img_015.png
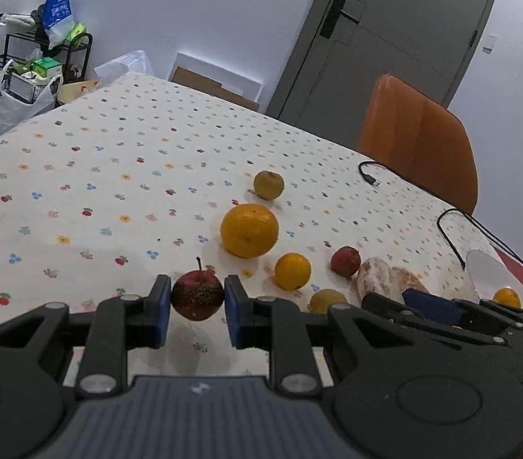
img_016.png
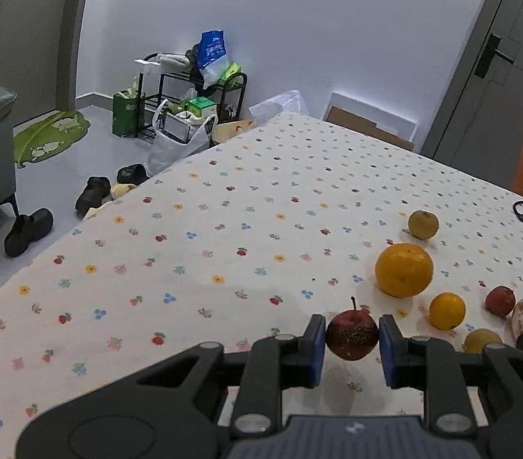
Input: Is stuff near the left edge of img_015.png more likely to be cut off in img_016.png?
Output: no
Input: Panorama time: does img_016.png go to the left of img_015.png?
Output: yes
